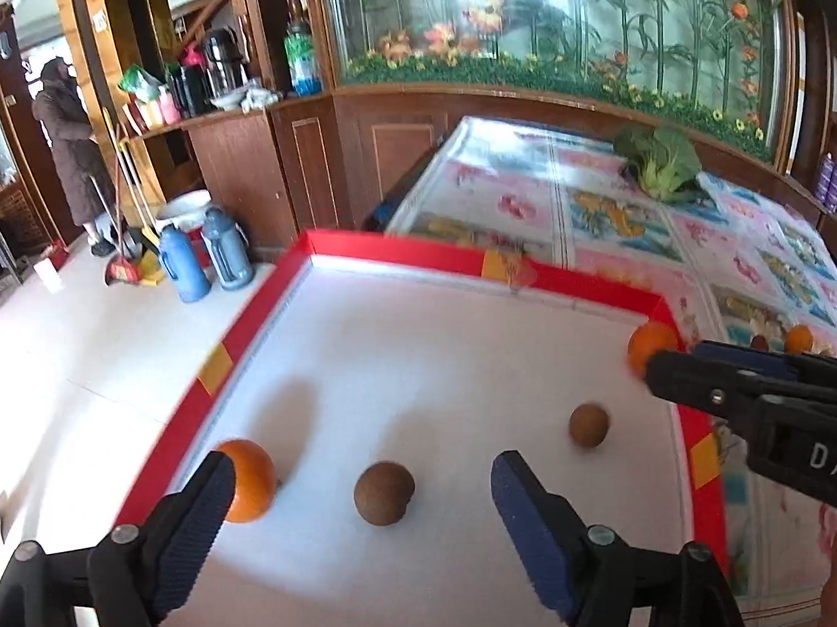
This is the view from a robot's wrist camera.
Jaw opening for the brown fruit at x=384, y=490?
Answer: 2.2 centimeters
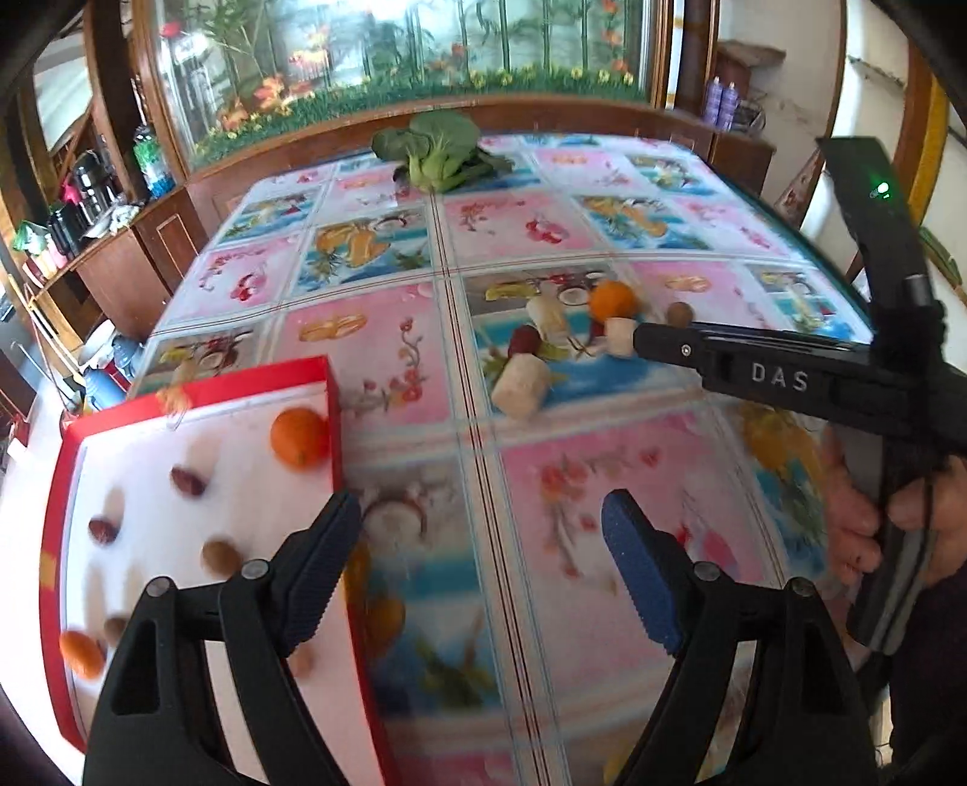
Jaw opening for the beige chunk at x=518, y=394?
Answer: 2.6 centimeters
